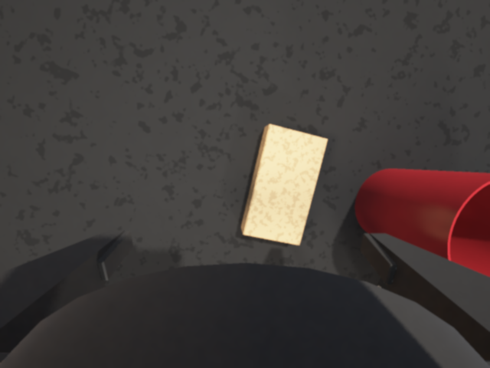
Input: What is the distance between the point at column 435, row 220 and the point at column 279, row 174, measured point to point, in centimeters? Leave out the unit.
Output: 9.0
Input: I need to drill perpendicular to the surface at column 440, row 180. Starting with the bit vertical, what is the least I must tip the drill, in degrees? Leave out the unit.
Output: 88
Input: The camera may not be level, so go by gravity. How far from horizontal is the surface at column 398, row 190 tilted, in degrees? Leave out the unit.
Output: 88
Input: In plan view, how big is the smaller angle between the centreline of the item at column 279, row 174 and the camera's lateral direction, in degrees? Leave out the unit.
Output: 77
